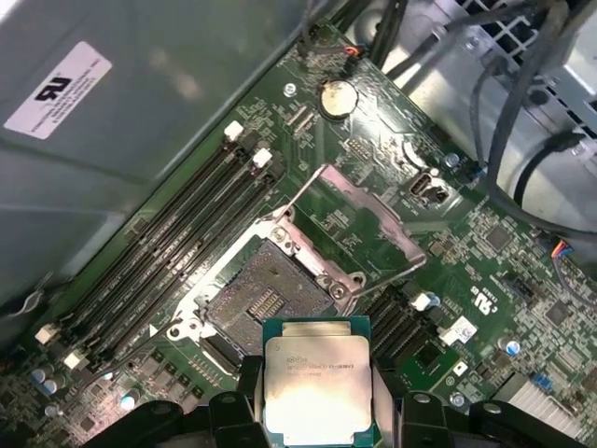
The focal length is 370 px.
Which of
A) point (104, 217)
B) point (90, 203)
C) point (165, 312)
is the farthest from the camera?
point (165, 312)

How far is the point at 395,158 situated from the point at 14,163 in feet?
0.58

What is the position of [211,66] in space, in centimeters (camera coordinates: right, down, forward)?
(-3.6, -6.9, 15.7)

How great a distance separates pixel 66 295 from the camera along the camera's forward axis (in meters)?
0.21

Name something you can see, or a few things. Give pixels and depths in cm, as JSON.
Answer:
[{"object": "cpu cover", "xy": [347, 187], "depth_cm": 21.1}]

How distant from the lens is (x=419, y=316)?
0.20m

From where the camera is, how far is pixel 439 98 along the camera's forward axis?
0.738ft

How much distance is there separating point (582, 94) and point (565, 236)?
0.10 meters

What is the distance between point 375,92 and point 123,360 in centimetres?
21.0

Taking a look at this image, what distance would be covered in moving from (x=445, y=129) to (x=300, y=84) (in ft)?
0.30

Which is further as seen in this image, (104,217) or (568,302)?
(568,302)

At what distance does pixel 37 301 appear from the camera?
0.634 feet

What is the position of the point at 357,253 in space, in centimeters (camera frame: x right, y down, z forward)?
(3.5, 1.4, 21.3)

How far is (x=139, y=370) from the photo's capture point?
0.691 feet

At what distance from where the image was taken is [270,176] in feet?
0.64

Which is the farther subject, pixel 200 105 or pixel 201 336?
pixel 201 336

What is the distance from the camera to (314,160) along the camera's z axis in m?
0.21

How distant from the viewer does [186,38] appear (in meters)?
0.13
